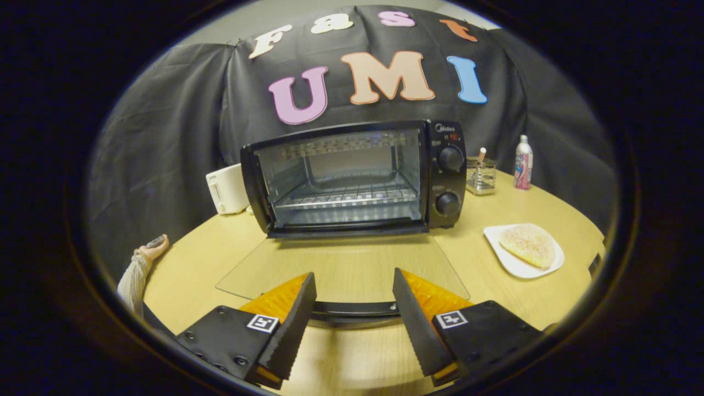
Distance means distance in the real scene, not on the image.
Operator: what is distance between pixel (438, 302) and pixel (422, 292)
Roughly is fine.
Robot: Somewhere around 17 millimetres.
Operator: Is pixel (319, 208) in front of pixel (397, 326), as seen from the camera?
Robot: no
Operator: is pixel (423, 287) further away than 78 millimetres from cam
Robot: yes
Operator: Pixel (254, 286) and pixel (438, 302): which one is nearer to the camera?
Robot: I'd say pixel (438, 302).
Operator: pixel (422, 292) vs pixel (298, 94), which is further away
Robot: Pixel (298, 94) is more distant.
